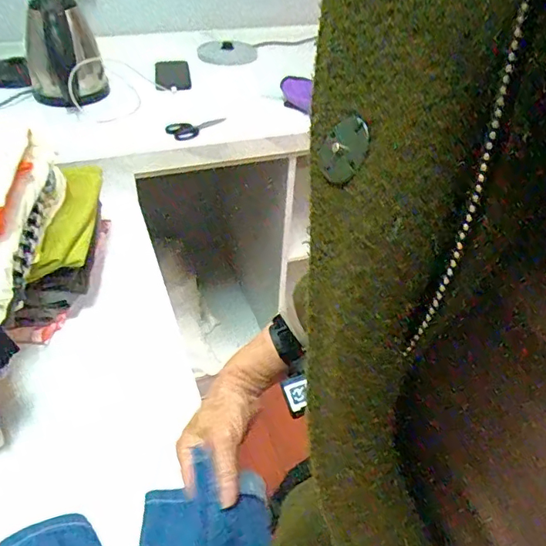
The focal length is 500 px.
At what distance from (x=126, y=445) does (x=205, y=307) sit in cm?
45.4

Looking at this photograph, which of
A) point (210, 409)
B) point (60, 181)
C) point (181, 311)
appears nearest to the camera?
point (210, 409)

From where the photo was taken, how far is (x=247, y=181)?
1.14m

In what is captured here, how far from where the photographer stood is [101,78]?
3.746 ft

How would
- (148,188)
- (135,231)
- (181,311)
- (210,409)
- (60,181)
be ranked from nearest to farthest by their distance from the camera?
(210,409)
(60,181)
(148,188)
(135,231)
(181,311)

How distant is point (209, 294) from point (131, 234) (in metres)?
0.42

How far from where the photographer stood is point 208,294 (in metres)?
1.50

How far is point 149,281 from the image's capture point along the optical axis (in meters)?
1.29

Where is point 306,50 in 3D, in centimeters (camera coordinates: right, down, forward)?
(10.7, -70.9, 159.6)

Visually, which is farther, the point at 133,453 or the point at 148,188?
the point at 133,453

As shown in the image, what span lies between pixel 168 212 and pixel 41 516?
835 millimetres

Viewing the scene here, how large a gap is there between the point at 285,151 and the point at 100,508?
107.7cm

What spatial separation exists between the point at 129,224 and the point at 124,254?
11.0 cm

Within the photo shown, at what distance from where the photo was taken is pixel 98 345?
52.26 inches

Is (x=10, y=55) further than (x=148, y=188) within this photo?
Yes

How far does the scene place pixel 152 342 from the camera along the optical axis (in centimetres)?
142.2

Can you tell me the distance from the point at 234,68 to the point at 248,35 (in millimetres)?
177

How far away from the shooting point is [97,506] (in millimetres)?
1364

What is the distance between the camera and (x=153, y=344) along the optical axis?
1.43 m

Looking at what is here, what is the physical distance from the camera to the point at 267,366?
18.94 inches

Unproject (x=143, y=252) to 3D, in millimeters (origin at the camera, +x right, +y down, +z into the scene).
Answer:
(-313, -49, 1206)

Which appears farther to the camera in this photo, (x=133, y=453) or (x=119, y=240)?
(x=133, y=453)

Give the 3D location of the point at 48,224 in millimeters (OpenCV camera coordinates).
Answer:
(-313, -69, 701)
